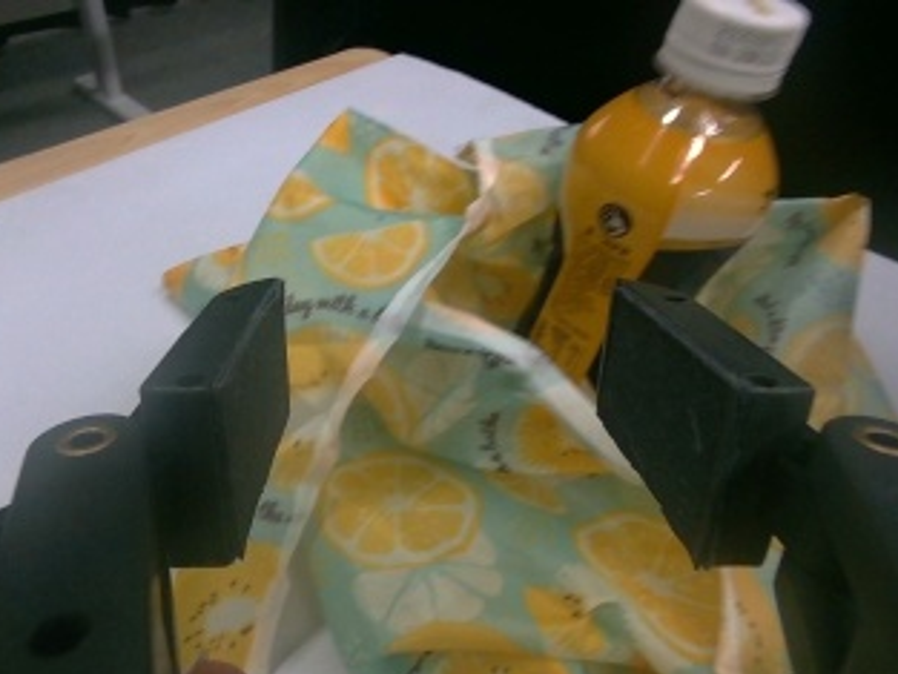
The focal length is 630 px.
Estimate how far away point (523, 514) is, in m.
0.186
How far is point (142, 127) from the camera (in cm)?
42.6
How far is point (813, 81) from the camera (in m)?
0.838
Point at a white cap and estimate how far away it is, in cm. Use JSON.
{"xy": [733, 41], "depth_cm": 15.0}
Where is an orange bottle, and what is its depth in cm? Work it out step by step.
Position in the image: (672, 173)
Edges: (593, 116), (745, 239)
Apparent span = sqrt((745 - 593)**2 + (239 - 116)**2) = 196 px
Actual span ~ 5.6 cm
Depth = focal length * actual span / apparent span = 630 * 5.6 / 196 = 18.0 cm
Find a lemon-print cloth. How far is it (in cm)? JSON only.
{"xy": [457, 497], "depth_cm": 19.4}
